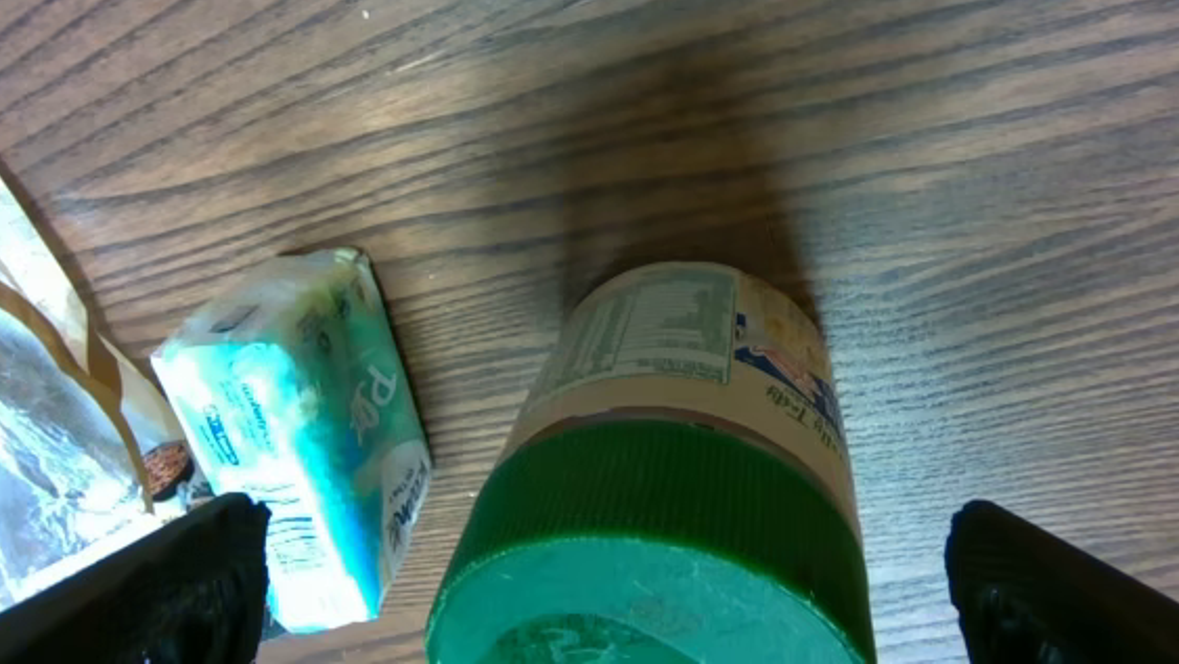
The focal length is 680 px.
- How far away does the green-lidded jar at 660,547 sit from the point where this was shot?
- 3.1 in
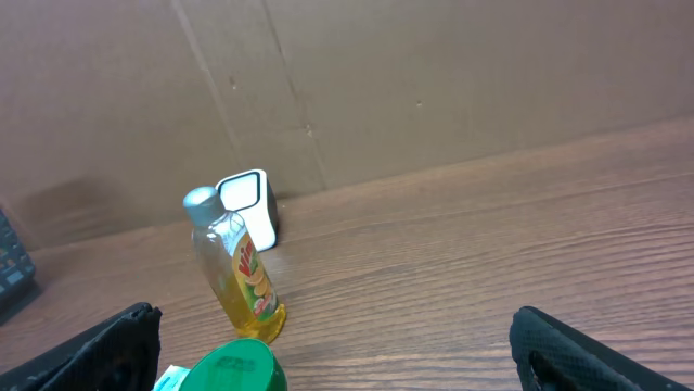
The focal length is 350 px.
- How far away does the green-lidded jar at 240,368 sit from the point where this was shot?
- 8.9 in
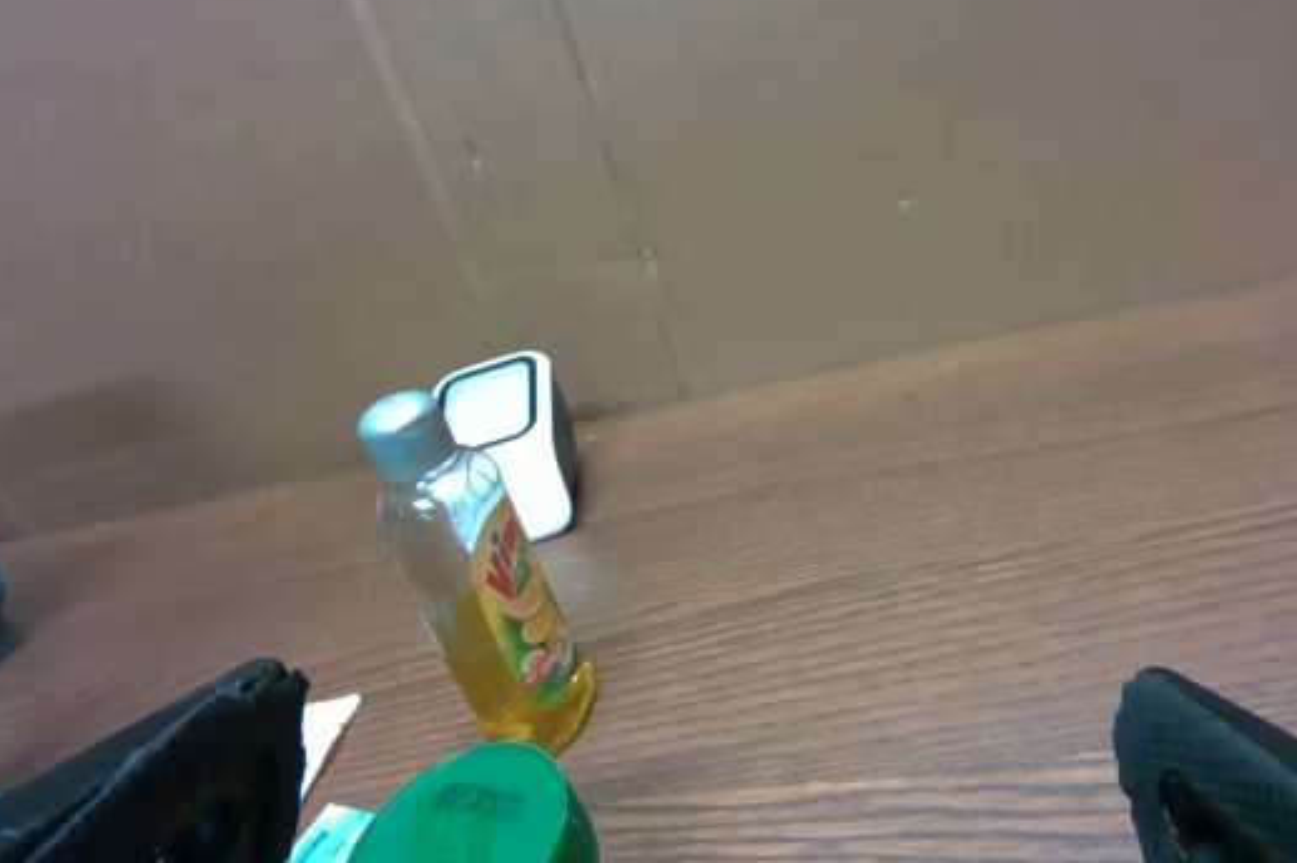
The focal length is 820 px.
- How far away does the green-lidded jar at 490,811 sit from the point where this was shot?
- 8.9 in
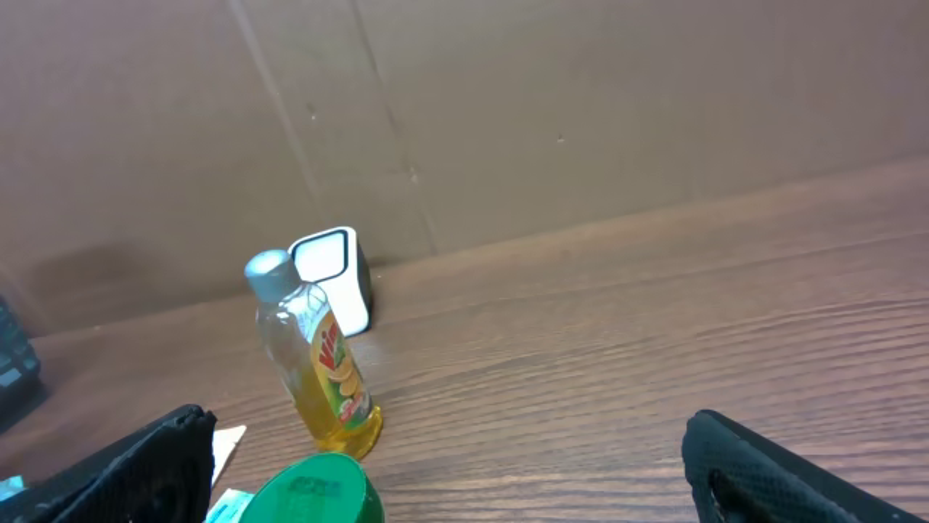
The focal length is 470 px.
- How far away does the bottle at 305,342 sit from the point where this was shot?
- 12.4 in
